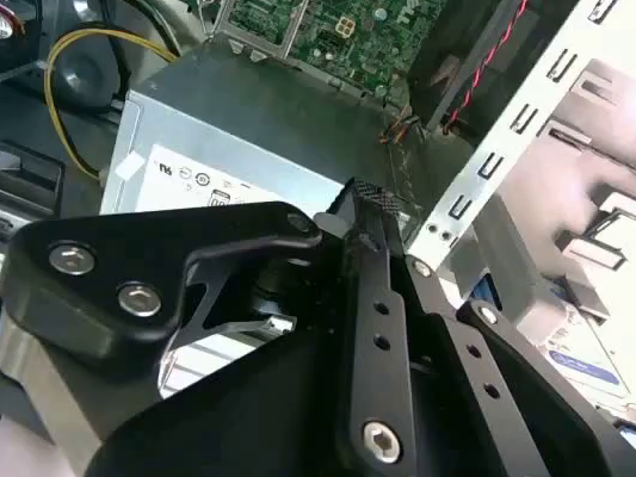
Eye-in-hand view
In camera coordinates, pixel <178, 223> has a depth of 3.9 inches.
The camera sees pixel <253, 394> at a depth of 2.9 inches.
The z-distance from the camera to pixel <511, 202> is 14.9 inches.
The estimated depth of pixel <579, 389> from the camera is 11.7 inches.
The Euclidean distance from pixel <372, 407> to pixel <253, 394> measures 0.7 inches.
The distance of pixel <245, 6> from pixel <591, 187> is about 11.5 inches.
